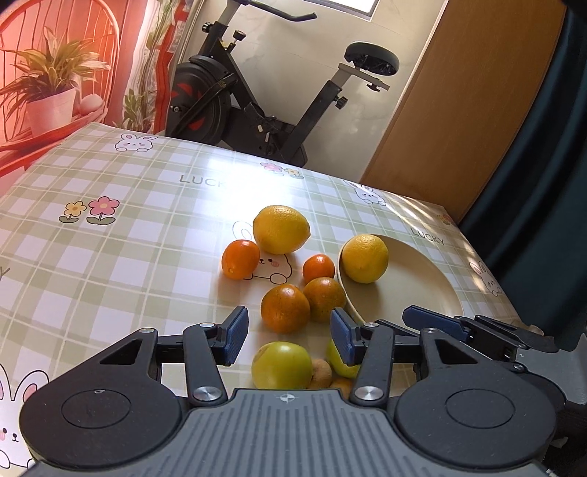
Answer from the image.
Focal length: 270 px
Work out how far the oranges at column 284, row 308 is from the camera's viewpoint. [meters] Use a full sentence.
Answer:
From the viewpoint of this photo, the oranges at column 284, row 308 is 0.222 m away.
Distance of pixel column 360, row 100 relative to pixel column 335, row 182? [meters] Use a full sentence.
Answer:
Measured point to point, pixel column 335, row 182 and pixel column 360, row 100 are 0.907 m apart.
